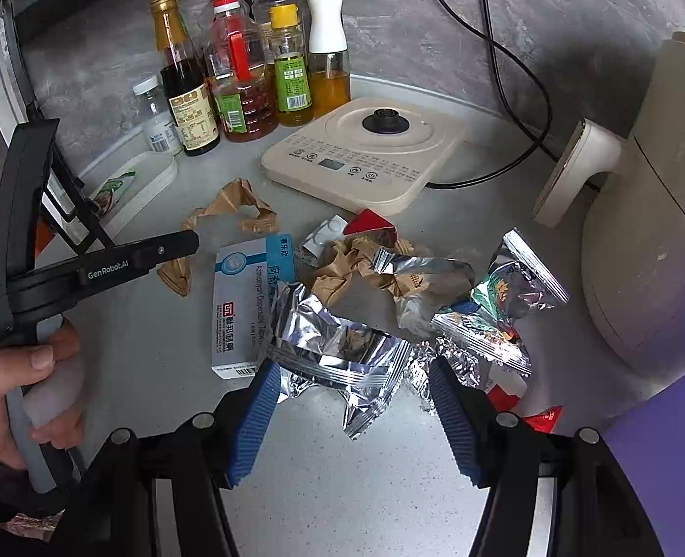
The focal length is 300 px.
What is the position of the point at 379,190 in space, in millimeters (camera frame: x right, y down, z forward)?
(32, -76, 253)

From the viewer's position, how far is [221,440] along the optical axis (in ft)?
0.22

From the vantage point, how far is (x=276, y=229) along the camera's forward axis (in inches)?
10.61

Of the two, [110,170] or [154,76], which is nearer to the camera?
[154,76]

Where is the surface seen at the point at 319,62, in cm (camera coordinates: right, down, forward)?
(-3.4, -29.4, 33.3)

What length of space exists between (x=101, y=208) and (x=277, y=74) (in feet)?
0.95

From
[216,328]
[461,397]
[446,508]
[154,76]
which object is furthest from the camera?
[154,76]

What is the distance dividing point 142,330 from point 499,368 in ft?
0.92

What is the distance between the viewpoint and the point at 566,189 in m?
0.19

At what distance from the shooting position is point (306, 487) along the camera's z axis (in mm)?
149

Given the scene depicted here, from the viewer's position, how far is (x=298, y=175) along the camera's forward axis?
0.901 ft

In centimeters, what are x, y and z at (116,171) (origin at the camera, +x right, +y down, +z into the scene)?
(-35.5, -16.8, 35.3)

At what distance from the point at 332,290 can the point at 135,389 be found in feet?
0.58

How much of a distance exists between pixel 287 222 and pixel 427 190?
0.475ft

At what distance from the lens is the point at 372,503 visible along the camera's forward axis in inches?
5.56

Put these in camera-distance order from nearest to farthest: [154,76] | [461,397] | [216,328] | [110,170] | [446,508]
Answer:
[461,397] < [446,508] < [216,328] < [154,76] < [110,170]

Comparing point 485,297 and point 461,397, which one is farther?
point 485,297

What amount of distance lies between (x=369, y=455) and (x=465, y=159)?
13.14 inches

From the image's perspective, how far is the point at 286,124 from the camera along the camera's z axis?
0.40 metres

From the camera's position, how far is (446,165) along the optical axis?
317 mm

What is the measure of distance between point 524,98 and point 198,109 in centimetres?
42.0

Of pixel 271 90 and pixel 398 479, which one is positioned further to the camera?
pixel 271 90

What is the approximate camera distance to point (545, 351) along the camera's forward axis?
0.608ft
